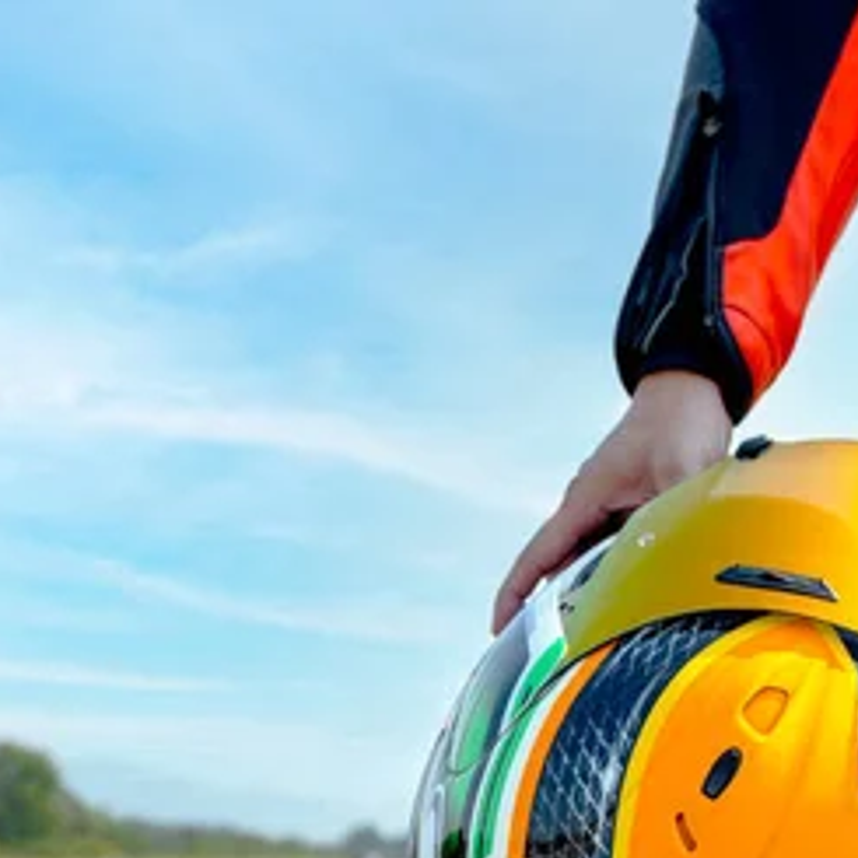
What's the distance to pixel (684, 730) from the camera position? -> approximately 108.3 cm
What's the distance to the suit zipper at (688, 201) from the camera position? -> approximately 123.6 cm
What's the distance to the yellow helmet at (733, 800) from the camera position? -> approximately 107.8 cm
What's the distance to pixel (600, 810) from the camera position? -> approximately 108.2 cm
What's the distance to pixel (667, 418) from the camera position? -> approximately 122.4 cm
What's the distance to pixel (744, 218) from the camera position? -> approximately 122.7 cm
